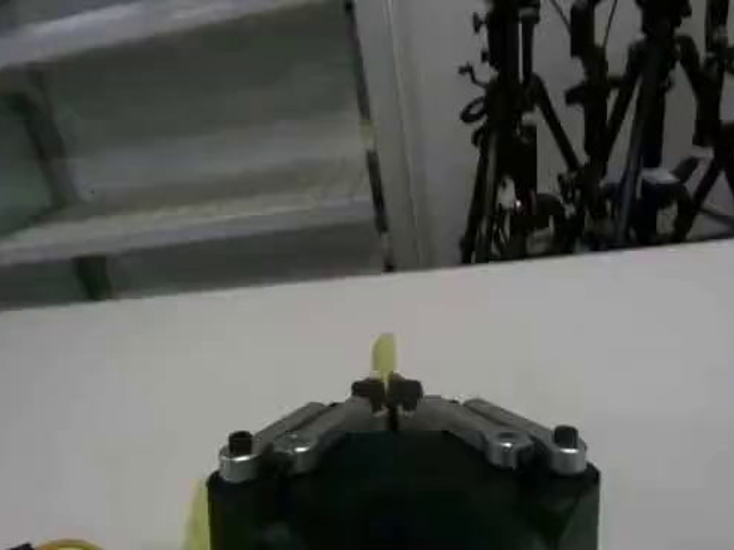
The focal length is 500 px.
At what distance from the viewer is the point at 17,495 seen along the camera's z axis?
0.852 ft

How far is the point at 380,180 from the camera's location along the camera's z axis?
0.764 meters

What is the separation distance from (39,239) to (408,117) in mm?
911

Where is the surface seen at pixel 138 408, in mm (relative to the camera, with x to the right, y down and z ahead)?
(-145, 85, 313)

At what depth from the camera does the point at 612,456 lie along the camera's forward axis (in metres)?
0.214

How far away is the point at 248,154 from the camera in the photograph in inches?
49.88

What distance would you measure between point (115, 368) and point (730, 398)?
383 millimetres

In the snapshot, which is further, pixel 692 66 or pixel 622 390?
pixel 692 66

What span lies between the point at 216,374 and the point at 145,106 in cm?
113.6

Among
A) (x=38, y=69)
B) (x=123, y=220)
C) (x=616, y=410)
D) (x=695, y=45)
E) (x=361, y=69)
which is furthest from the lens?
(x=38, y=69)

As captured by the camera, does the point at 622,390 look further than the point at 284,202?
No

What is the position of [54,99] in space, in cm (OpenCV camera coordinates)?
(-79.9, -44.8, 127.7)

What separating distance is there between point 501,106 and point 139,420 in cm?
80.1

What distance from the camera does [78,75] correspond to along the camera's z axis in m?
1.245

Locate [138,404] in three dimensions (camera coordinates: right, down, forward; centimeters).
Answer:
(-14.7, 8.3, 31.8)

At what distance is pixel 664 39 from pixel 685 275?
73.1 cm

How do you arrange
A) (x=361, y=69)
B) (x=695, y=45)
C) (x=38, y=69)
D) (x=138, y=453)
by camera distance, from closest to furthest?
1. (x=138, y=453)
2. (x=361, y=69)
3. (x=695, y=45)
4. (x=38, y=69)

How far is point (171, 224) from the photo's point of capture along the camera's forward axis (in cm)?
95.3

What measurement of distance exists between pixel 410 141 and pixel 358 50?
0.649m

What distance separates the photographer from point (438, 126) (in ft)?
4.345

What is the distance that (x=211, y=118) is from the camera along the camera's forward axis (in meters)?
1.243

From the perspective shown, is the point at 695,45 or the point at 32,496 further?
the point at 695,45

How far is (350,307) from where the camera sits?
387 millimetres
